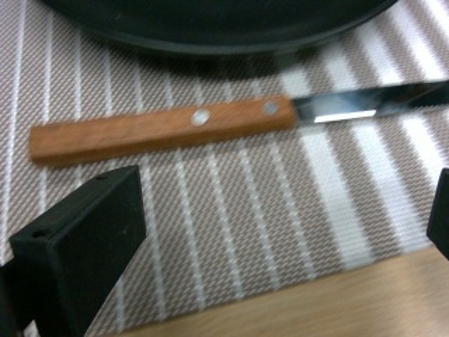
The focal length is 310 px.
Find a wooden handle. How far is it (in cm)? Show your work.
Location: (66, 143)
Opposite edges: (30, 148), (295, 116)
Size in pixels = sqrt((295 - 30)^2 + (148 - 116)^2) = 267 px
True size ≈ 9.6 cm
Distance from the camera = focal length * true size / size in pixels = 310 * 9.6 / 267 = 11.1 cm
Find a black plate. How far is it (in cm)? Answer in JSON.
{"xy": [197, 27], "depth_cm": 13.1}
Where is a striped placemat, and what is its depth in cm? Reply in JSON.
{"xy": [281, 208], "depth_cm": 11.3}
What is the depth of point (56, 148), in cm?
10.6
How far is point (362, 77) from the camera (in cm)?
14.0
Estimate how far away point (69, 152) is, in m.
0.107
